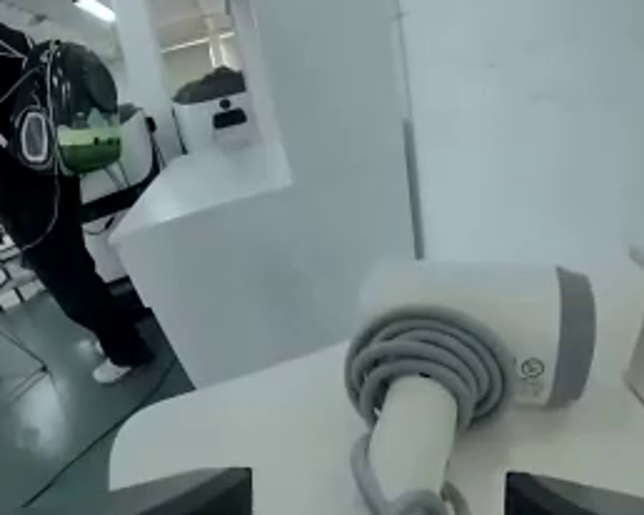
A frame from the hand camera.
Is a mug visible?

no

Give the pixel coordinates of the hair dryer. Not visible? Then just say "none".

x=468, y=346

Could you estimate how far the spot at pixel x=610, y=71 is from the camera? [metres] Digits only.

0.278

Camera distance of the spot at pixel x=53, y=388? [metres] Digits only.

1.739

